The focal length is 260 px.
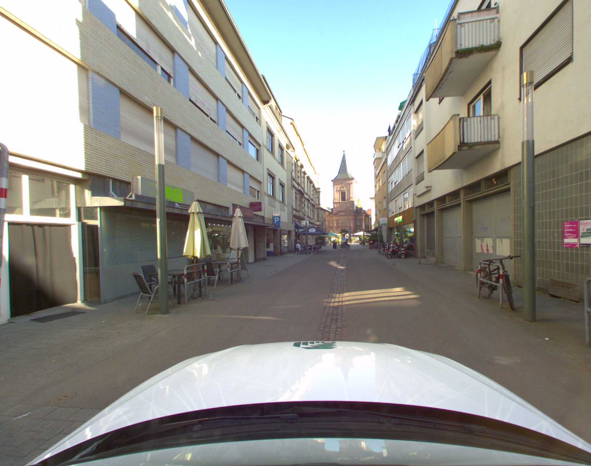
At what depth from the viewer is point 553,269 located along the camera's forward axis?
6133 mm

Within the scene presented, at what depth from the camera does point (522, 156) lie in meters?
4.56

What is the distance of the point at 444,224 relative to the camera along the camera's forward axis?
1451 centimetres

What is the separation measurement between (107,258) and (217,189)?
6717 millimetres

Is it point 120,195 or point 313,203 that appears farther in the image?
point 313,203

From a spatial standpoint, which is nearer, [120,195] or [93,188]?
[93,188]

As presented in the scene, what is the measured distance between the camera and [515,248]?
761cm

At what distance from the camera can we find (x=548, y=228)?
630cm

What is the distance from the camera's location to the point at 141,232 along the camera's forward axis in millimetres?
8323

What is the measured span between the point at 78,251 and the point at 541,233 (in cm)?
1189

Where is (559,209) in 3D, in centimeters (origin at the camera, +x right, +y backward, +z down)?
(641, -597, -55)

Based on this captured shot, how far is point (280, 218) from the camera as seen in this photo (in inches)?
903

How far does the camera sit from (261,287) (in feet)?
28.7

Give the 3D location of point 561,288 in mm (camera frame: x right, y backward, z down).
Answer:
(6448, -5901, 1326)

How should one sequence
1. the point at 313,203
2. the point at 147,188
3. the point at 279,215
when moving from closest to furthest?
the point at 147,188, the point at 279,215, the point at 313,203

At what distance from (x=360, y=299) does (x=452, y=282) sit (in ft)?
13.7

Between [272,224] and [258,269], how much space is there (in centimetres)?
952

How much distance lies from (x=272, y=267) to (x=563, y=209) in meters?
11.9

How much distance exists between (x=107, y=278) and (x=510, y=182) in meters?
11.9

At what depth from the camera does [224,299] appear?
710 centimetres

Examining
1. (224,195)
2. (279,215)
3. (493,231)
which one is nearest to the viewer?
(493,231)

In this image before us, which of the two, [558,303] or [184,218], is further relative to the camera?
[184,218]

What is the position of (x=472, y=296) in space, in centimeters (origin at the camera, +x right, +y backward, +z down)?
(454, -637, 160)
